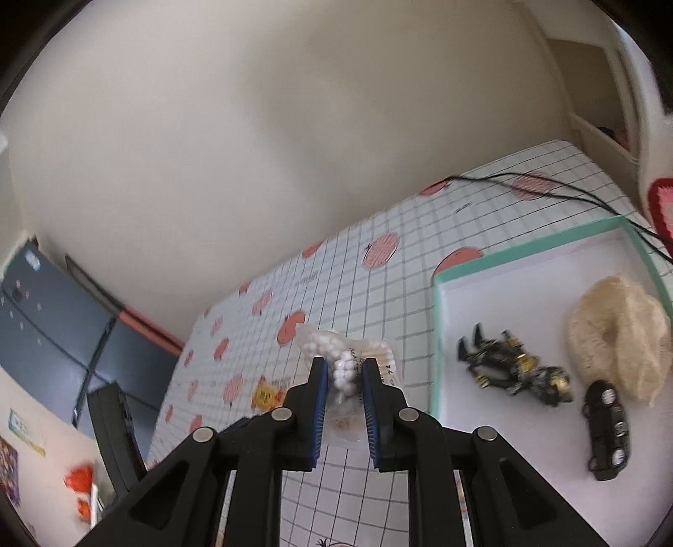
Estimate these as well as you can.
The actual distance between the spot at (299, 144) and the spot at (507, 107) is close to 42.2 cm.
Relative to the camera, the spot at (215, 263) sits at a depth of 81.5 cm.
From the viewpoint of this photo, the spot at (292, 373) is 37.1 cm away.
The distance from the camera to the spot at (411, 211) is 40.7 cm.
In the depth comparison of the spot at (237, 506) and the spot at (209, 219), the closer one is the spot at (237, 506).
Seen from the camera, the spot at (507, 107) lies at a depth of 30.1 cm.
